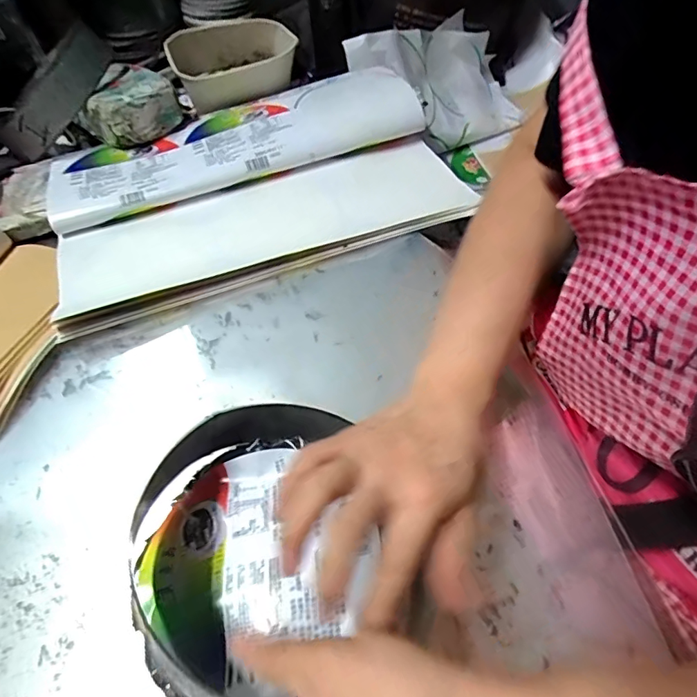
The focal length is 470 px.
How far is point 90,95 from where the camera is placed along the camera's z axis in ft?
1.909

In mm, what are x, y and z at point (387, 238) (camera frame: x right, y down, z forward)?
(43, -122, 525)

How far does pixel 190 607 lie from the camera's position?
0.936 feet

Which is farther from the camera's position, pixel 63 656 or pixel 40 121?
pixel 40 121

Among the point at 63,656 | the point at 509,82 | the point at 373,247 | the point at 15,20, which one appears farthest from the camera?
the point at 509,82

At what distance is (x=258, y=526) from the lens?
0.313 metres

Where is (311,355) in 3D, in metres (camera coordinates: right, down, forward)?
(-0.035, 0.006, 0.441)

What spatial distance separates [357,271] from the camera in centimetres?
50.3

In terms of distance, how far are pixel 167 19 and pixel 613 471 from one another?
34.06 inches

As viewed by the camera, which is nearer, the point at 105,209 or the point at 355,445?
the point at 355,445

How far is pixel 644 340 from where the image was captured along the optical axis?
25.3 centimetres

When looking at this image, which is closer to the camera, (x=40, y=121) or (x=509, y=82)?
(x=40, y=121)

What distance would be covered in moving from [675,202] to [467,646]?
11.21 inches

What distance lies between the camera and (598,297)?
0.953ft

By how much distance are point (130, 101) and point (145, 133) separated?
0.135 ft

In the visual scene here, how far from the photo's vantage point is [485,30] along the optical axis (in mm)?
817

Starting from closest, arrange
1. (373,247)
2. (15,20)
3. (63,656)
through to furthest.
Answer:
1. (63,656)
2. (373,247)
3. (15,20)

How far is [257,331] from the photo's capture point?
0.460 meters

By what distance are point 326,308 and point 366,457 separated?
0.222 metres

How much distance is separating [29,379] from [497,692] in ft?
1.476

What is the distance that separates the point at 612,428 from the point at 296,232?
44.3 centimetres

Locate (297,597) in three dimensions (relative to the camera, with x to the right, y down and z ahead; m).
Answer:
(-0.030, 0.148, 0.281)

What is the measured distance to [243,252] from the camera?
1.967 feet
